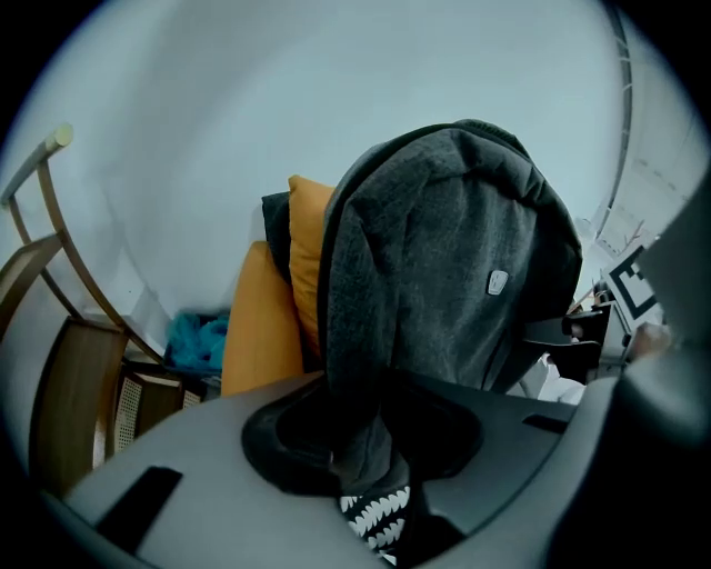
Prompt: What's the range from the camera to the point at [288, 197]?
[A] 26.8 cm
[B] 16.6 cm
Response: [A]

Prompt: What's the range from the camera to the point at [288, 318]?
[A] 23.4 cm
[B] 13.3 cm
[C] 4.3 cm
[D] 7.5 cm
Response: [A]

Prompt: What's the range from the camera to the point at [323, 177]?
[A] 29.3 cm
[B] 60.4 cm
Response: [A]

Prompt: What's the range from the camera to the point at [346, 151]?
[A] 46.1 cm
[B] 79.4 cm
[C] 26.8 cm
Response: [C]

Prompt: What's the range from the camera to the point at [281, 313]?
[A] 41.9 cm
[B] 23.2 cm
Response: [B]

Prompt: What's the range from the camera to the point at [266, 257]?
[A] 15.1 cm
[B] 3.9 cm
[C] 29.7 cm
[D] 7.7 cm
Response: [C]

